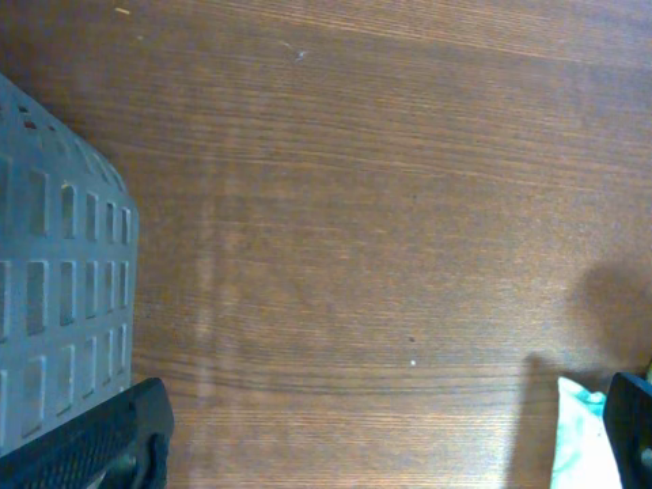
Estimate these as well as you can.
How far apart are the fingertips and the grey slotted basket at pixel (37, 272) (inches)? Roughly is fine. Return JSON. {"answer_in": 7}
